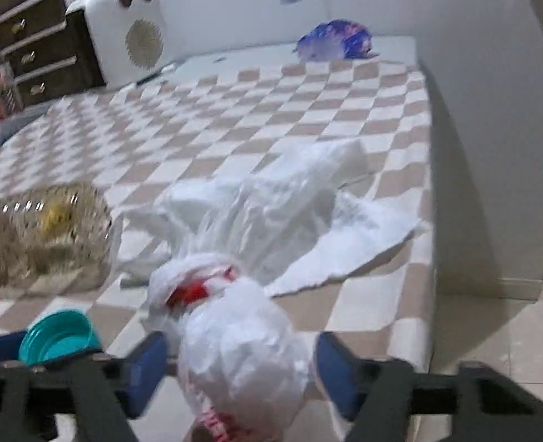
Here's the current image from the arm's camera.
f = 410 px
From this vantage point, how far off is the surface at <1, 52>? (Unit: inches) About 34.4 in
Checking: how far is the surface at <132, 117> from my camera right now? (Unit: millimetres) About 612 mm
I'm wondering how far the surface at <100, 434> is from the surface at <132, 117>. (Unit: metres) About 0.617 m
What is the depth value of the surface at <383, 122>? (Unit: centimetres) About 40.9 cm
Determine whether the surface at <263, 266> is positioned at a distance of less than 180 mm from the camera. No
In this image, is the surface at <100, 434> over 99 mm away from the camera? No
